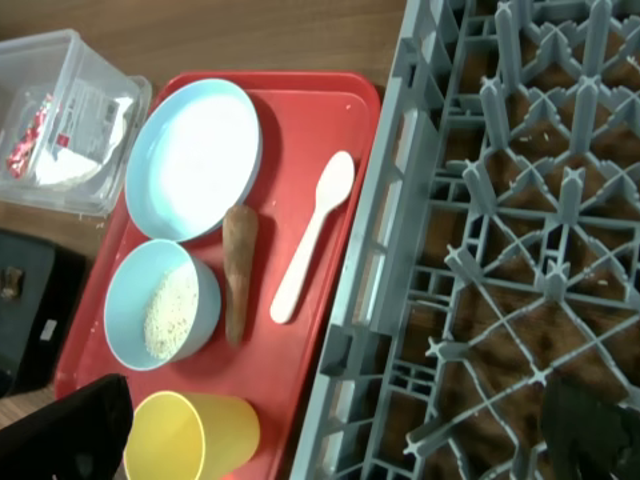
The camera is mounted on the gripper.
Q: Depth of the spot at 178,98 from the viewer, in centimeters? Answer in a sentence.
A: Along the camera's viewing axis, the spot at 178,98 is 49.0 centimeters out.
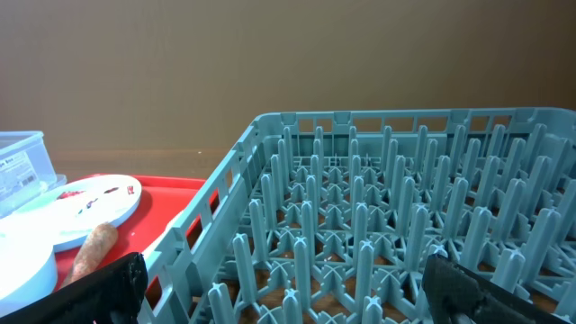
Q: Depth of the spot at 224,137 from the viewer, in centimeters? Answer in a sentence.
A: Along the camera's viewing axis, the spot at 224,137 is 65.1 centimeters out.
